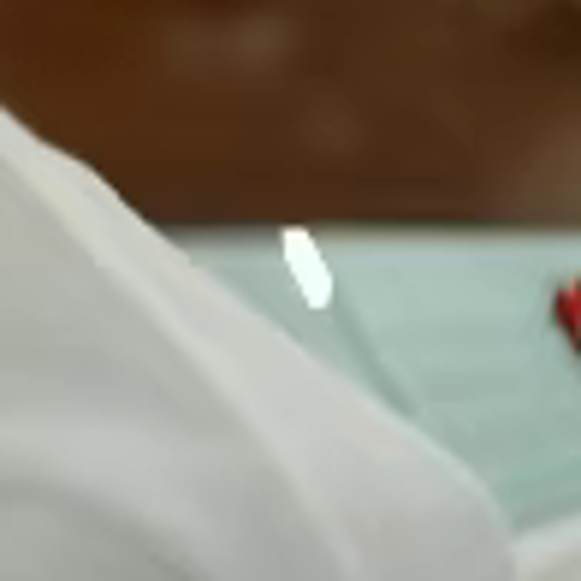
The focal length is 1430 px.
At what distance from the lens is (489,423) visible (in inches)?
44.38

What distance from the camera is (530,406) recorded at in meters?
1.191

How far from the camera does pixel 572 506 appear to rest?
1132mm

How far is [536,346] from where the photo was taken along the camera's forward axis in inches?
50.09

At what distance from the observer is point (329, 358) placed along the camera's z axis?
3.377ft

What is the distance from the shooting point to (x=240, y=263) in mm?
1031
